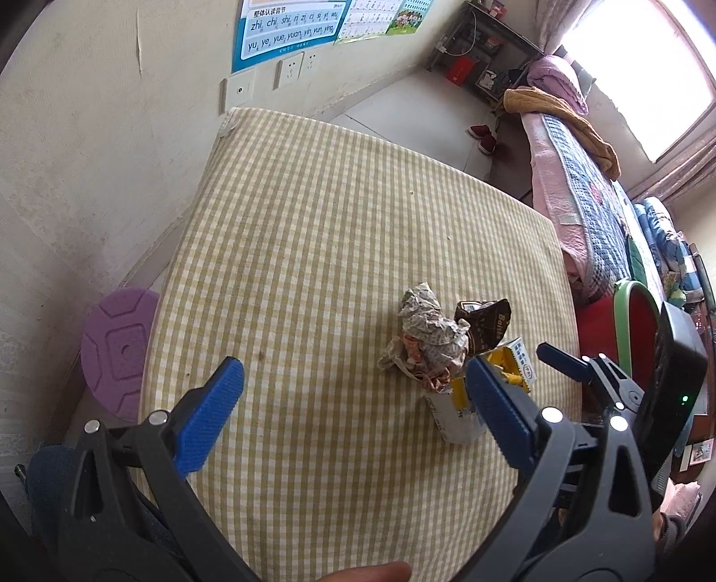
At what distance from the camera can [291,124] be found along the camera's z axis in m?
0.29

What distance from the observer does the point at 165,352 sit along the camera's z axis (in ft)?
0.53

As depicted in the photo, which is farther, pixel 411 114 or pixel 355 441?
pixel 411 114

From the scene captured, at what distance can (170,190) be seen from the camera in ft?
1.52

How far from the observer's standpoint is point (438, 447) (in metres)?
0.21

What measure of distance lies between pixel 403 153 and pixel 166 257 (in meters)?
0.60

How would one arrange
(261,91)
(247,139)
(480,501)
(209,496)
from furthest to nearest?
(261,91), (247,139), (480,501), (209,496)

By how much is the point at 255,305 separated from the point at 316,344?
2.21 inches

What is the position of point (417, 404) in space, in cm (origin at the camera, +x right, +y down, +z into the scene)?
(5.2, 10.6, 21.5)

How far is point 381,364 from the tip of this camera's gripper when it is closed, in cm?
9.0

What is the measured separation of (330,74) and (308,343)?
884 millimetres

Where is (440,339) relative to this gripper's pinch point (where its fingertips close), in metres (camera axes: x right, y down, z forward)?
(0.057, 0.005, 0.048)

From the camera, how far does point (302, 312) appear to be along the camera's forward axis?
21.4cm

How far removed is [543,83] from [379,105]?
48.62 inches

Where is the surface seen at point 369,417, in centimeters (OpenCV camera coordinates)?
(1.1, 10.8, 19.8)

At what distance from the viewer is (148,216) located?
1.439ft

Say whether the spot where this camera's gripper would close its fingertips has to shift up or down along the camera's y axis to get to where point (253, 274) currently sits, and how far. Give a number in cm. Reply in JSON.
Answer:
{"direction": "up", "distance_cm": 4.0}

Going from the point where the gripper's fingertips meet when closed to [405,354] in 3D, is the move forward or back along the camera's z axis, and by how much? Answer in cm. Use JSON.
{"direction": "forward", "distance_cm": 7.1}

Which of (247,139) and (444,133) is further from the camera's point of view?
(444,133)

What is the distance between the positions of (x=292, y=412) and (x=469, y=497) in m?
0.20

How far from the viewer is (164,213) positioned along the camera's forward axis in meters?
0.49

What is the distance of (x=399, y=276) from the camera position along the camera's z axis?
0.26 metres

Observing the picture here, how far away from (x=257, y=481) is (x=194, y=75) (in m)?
0.56

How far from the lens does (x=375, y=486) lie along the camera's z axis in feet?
0.57

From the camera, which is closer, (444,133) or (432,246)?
(432,246)

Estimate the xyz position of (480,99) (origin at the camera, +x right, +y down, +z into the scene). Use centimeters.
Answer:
(102.5, -150.0, 174.3)

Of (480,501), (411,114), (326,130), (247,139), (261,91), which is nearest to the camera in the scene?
(480,501)
